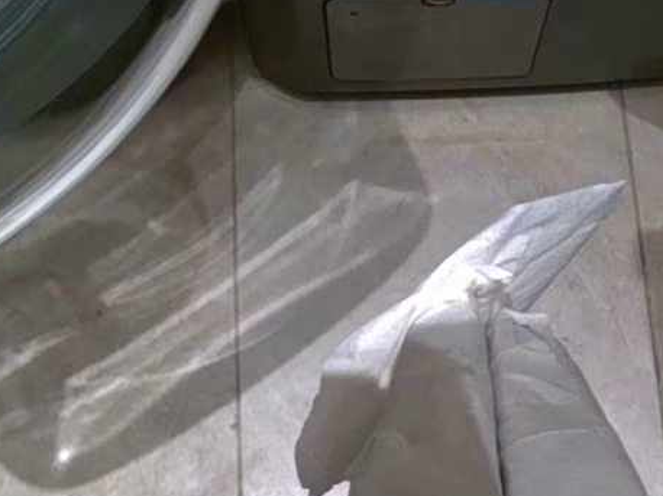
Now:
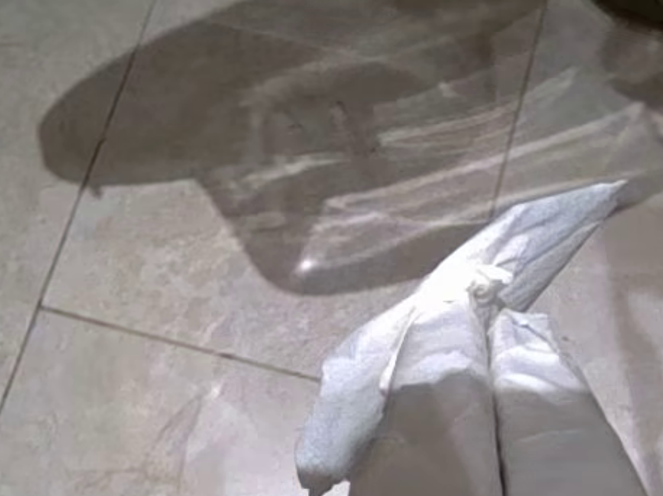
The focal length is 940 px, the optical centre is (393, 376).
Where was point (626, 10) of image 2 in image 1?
[313, 92]
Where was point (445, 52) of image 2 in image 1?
[145, 188]
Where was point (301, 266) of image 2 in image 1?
[60, 458]
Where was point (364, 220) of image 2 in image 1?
[110, 390]
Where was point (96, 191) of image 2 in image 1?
out of view
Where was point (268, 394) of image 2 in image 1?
out of view
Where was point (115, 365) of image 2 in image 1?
out of view
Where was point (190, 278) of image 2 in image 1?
out of view
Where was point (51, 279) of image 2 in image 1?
out of view
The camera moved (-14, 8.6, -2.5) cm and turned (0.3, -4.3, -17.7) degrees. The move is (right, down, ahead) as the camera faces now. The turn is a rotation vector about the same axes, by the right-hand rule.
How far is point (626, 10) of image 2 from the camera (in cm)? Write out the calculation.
In image 1: (313, 92)
Lens distortion: small
With the camera's turn undone = (313, 92) rotated by (-0.3, 4.3, 17.7) degrees = (472, 97)
Shift in x = 472 − 626 = -154 px
Pixels from centre = 472 − 393 = 79 px
Depth = (focal length × move right − pixels from centre × move ahead) / shift = (940 × (-14) − 79 × (-2.5)) / (-154) = (-13160 − (-197.5)) / (-154) = -12962.5 / (-154) = 84.2 cm
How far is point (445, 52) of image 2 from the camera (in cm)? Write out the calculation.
In image 1: (145, 188)
Lens distortion: small
With the camera's turn undone = (145, 188) rotated by (-0.3, 4.3, 17.7) degrees = (285, 141)
Shift in x = 285 − 445 = -160 px
Pixels from centre = 285 − 393 = -108 px
Depth = (focal length × move right − pixels from centre × move ahead) / shift = (940 × (-14) − (-108) × (-2.5)) / (-160) = (-13160 − 270) / (-160) = -13430 / (-160) = 83.9 cm
